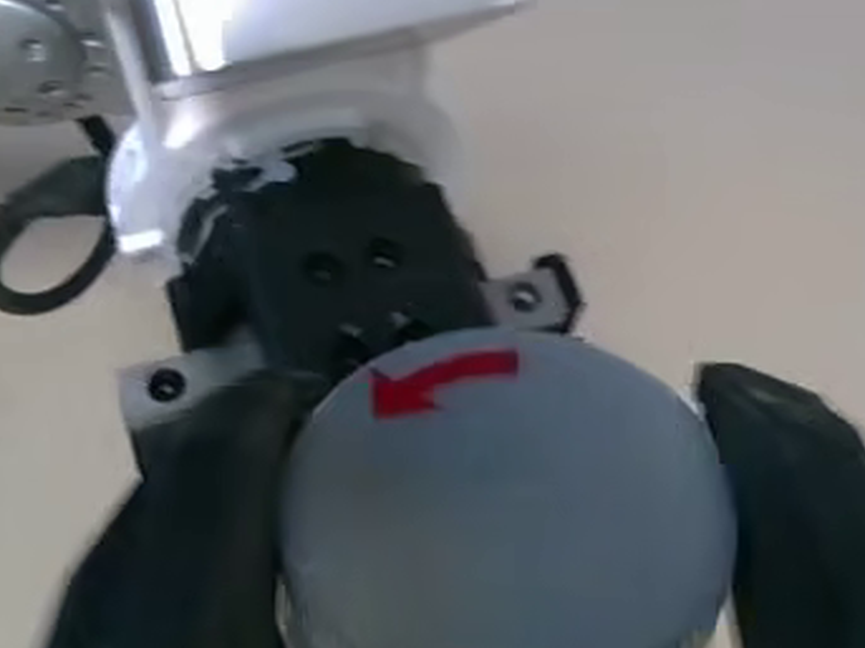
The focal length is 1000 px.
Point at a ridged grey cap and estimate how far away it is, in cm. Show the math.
Position in the image: (510, 530)
Edge pixels: (286, 519), (733, 559)
Size in the image = sqrt((733 - 286)^2 + (559 - 519)^2) = 449 px
Physical size ≈ 4.5 cm
Distance from the camera = focal length * physical size / size in the image = 1000 * 4.5 / 449 = 10.0 cm
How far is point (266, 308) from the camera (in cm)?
14.2
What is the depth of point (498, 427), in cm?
10.7
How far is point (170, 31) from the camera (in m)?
0.127
